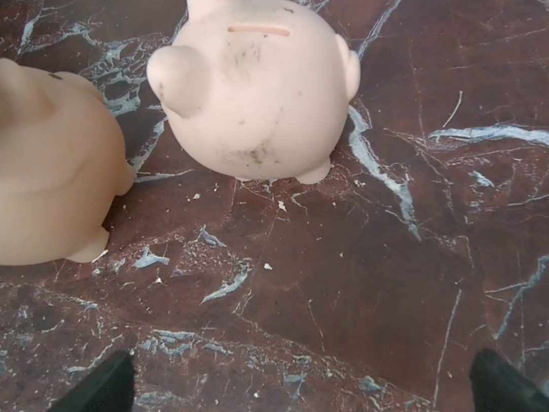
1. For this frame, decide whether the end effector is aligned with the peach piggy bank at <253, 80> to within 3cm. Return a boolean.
False
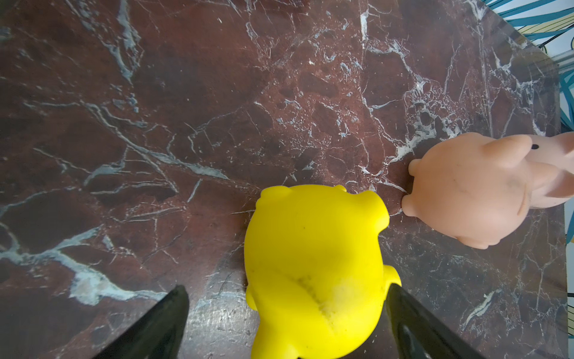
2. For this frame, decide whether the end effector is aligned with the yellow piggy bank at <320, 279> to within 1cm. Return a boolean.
False
